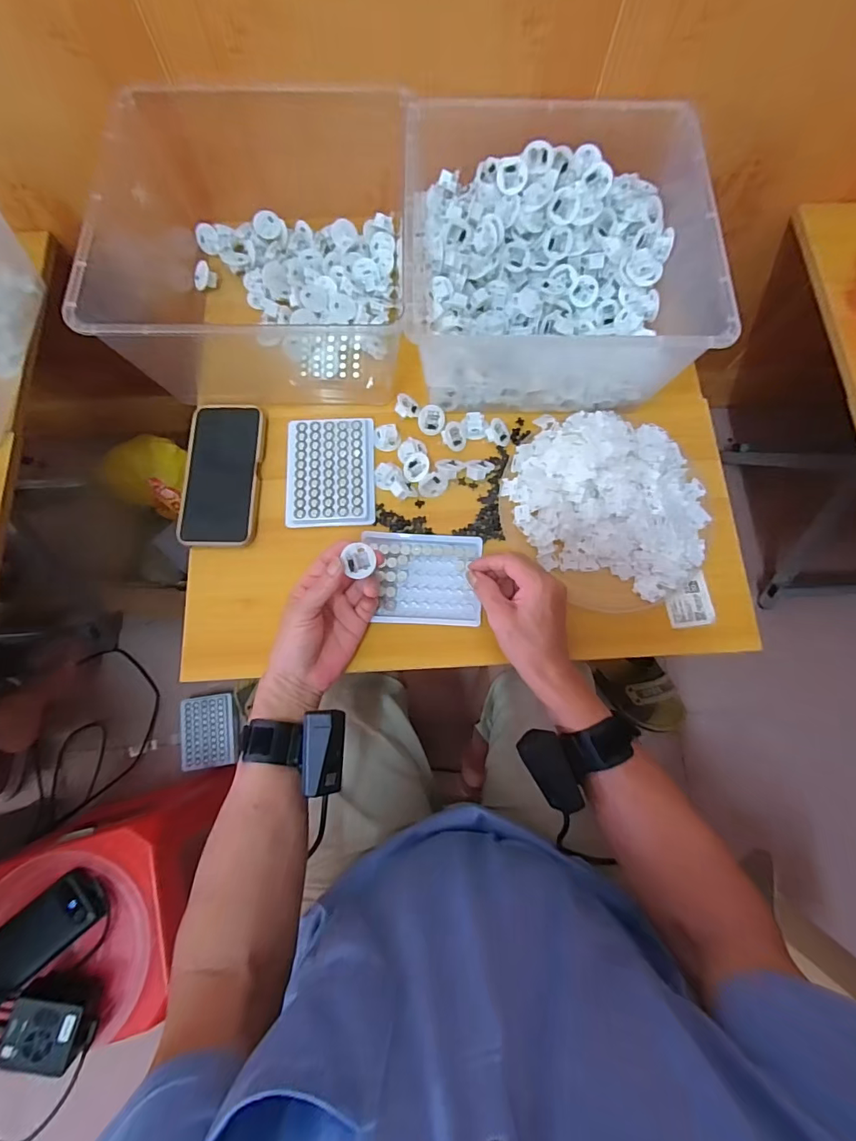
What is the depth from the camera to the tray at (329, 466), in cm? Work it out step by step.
Edges: (329, 419), (329, 527)
True span parallel to the image plane ≈ 12.3 cm
Span in the image = 527 − 419 = 108 px
Focal length ≈ 470 px
Distance = focal length × true span / span in the image = 470 × 12.3 / 108 = 53.5 cm
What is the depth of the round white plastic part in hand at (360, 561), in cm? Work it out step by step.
Edges: (358, 541), (358, 580)
True span parallel to the image plane ≈ 3.6 cm
Span in the image = 580 − 541 = 39 px
Distance = focal length × true span / span in the image = 470 × 3.6 / 39 = 43.4 cm
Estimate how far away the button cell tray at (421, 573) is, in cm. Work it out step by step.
Edges: (361, 541), (482, 541)
True span parallel to the image plane ≈ 12.7 cm
Span in the image = 482 − 361 = 121 px
Distance = focal length × true span / span in the image = 470 × 12.7 / 121 = 49.3 cm
